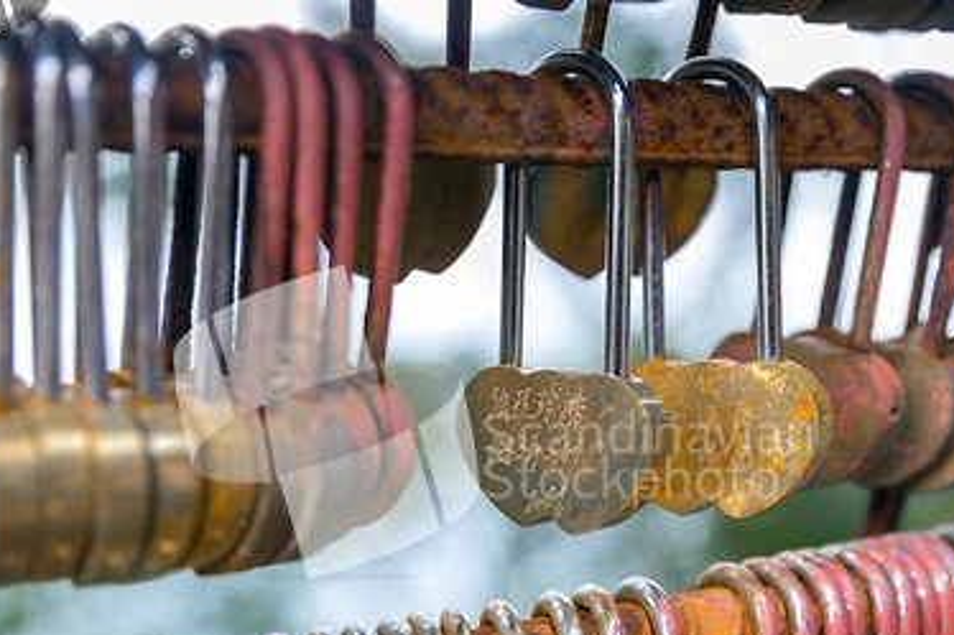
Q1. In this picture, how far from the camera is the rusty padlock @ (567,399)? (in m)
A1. ~0.525 m.

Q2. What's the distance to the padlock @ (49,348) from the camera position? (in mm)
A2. ~458 mm.

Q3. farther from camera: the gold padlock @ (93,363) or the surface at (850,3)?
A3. The surface at (850,3).

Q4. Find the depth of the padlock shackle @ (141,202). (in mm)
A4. ~461 mm.

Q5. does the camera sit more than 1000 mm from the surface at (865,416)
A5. No.

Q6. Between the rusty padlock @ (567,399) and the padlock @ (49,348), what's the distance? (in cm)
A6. ~13.7 cm.

